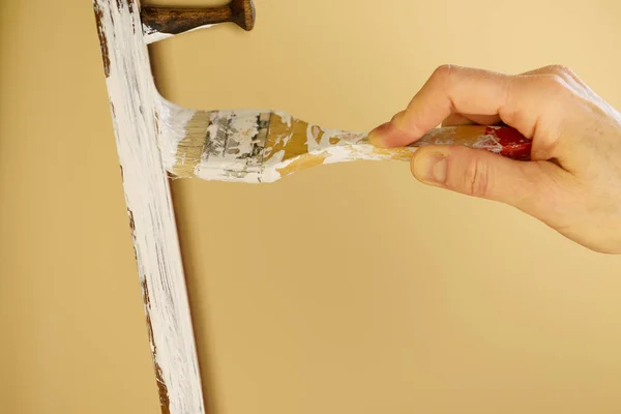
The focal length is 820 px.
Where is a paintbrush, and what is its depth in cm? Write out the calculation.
Location: (291, 145)
Opposite edges: (160, 145), (530, 142)
Size in the image = sqrt((530 - 160)**2 + (145 - 142)**2) = 370 px
Physical size ~ 19.0 cm
Depth = focal length * physical size / size in the image = 820 * 19.0 / 370 = 42.1 cm
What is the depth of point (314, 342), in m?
0.54
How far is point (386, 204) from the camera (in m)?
0.55
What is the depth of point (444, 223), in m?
0.57
